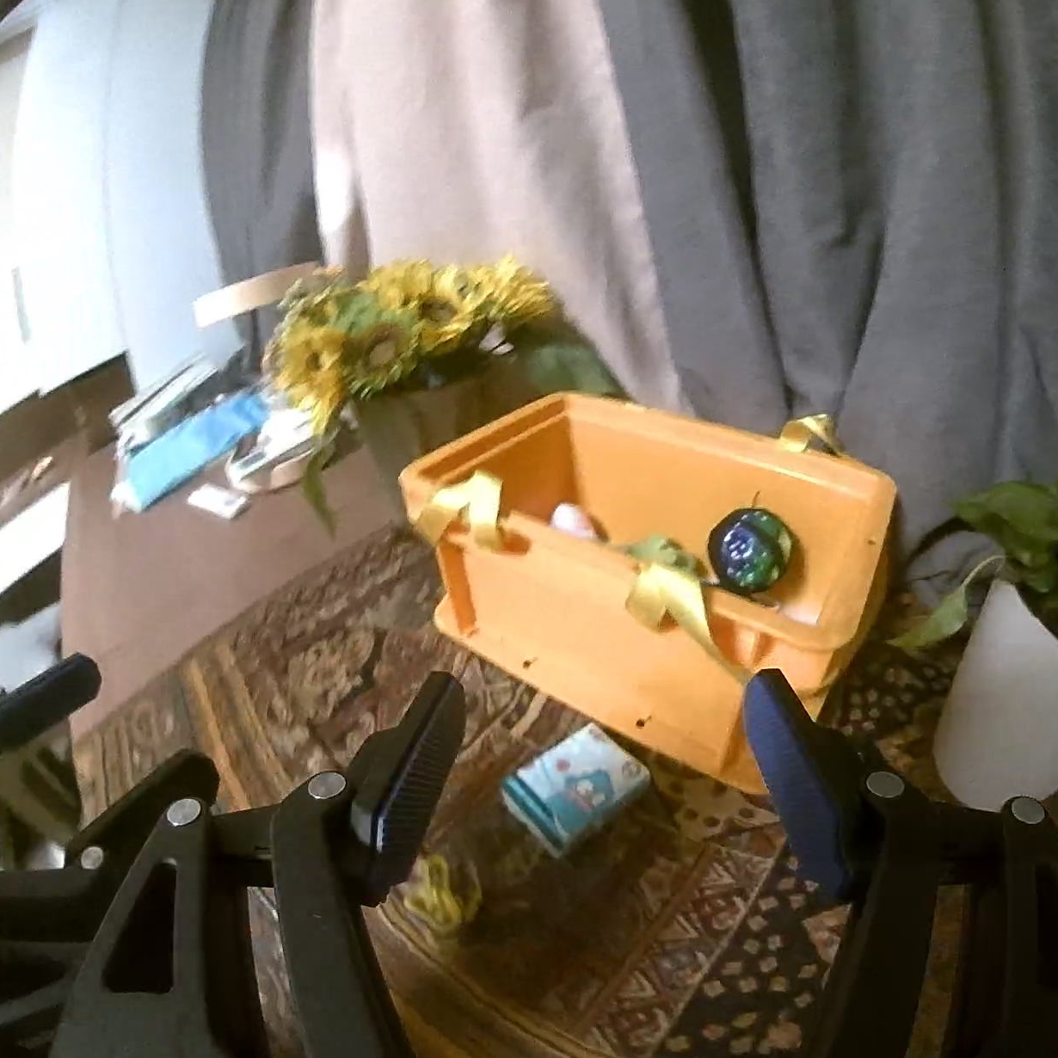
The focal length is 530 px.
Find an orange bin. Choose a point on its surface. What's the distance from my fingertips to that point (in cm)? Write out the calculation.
Where the fingertips would meet: pixel (608, 686), depth ≈ 12.9 cm
Orange bin: pixel (541, 605), depth ≈ 33.1 cm
Ahead = object depth - fingertip depth = 33.1 - 12.9 = 20.2 cm
Right of the fingertips ≈ -4.1 cm
Down from the fingertips ≈ 0.5 cm
Distance = √(ahead² + right² + down²) = √(20.2² + (-4.1)² + 0.5²) = 20.6 cm
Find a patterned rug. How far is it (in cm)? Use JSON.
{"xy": [679, 938], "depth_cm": 22.0}
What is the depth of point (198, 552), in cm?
50.9
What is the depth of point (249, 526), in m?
0.55
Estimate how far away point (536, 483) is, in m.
0.45
